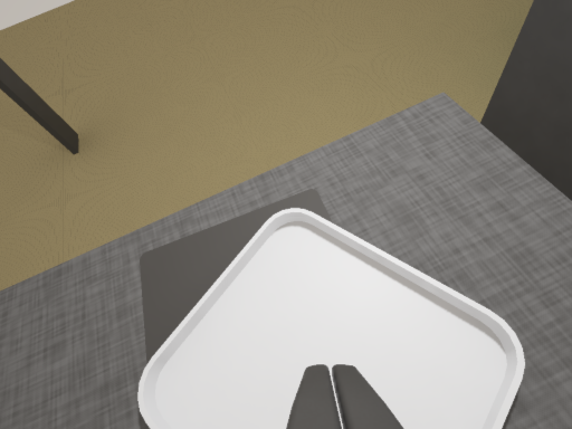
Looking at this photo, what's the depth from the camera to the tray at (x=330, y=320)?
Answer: 37.8 cm, roughly.
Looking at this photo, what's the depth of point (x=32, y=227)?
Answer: 185.3 cm, roughly.
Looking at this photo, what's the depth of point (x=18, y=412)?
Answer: 39.4 cm, roughly.
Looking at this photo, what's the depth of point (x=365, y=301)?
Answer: 38.2 cm, roughly.
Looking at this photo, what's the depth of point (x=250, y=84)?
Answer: 216.1 cm, roughly.
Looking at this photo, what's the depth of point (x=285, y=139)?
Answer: 183.9 cm, roughly.
